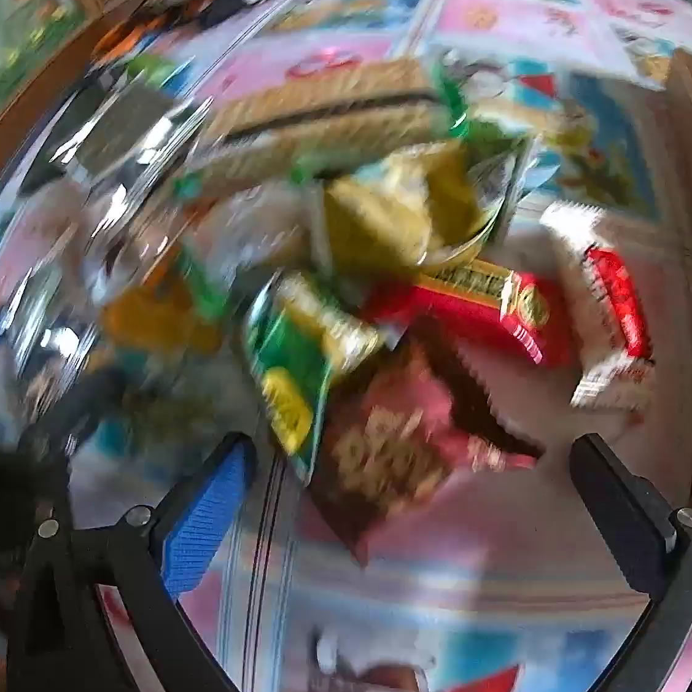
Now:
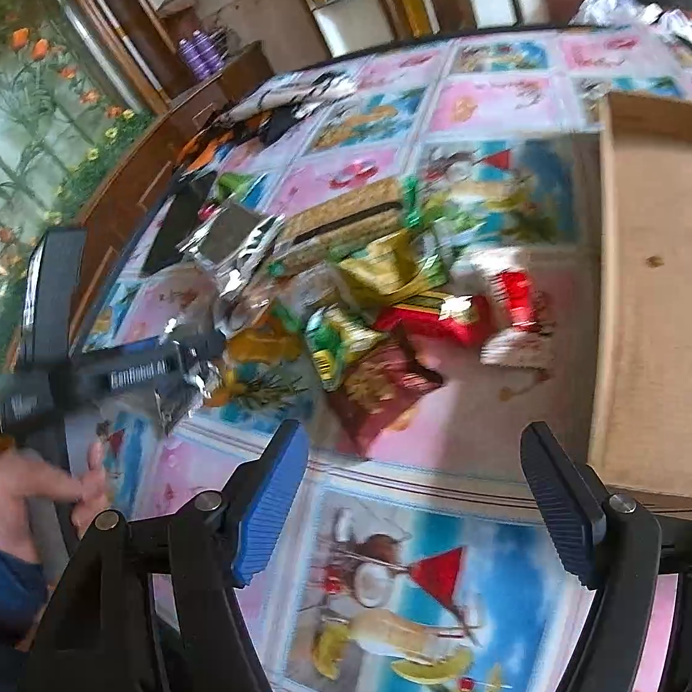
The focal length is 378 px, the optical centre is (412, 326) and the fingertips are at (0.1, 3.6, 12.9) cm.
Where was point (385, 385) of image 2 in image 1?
[419, 461]
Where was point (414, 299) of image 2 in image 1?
[454, 275]
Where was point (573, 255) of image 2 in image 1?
[658, 239]
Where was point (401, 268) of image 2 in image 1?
[444, 212]
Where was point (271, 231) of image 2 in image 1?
[187, 125]
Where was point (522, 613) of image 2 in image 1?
out of view
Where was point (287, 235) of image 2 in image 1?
[213, 131]
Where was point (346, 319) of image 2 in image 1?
[320, 304]
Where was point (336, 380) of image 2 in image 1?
[313, 444]
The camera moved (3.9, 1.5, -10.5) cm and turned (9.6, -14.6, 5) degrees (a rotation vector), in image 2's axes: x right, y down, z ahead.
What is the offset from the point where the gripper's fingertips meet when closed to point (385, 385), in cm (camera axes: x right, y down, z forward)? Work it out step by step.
In image 1: (419, 461)
Lens distortion: small
Corrected for the turn = (419, 461) rotated by (-9.6, 14.6, -5) degrees = (539, 540)
Parallax in y = 540 - 385 = 155 px
Pixels from centre = 540 - 326 = 214 px
Depth = (focal length × move down - pixels from centre × move ahead) / parallax = (378 × 1.5 - 214 × (-10.5)) / 155 = (567 - (-2247)) / 155 = 2814 / 155 = 18.2 cm
Right of the camera = (x - centre x) × depth / focal length = (385 - 412) × 18.2 / 378 = -1.3 cm
Down from the camera = (y - centre y) × depth / focal length = (385 - 326) × 18.2 / 378 = 2.8 cm
From the fingertips = (right, down, depth) - fingertips = (-1.3, 2.8, 18.2) - (0.1, 3.6, 12.9) = (-1.4, -0.8, 5.3) cm
Would closing now pinch that exact spot? no
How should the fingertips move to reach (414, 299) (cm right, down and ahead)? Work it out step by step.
In image 1: (454, 275)
Lens distortion: small
Corrected for the turn = (454, 275) rotated by (-9.6, 14.6, -5) degrees = (554, 330)
Parallax in x = 554 - 414 = 140 px
Pixels from centre = 554 - 412 = 142 px
Depth = (focal length × move right - pixels from centre × move ahead) / parallax = (378 × 3.9 - 142 × (-10.5)) / 140 = (1474.2 - (-1491)) / 140 = 2965.2 / 140 = 21.2 cm
Right of the camera = (x - centre x) × depth / focal length = (414 - 412) × 21.2 / 378 = 0.1 cm
Down from the camera = (y - centre y) × depth / focal length = (299 - 326) × 21.2 / 378 = -1.5 cm
From the fingertips = (right, down, depth) - fingertips = (0.1, -1.5, 21.2) - (0.1, 3.6, 12.9) = (0.0, -5.1, 8.3) cm
Would closing now pinch that exact spot? no
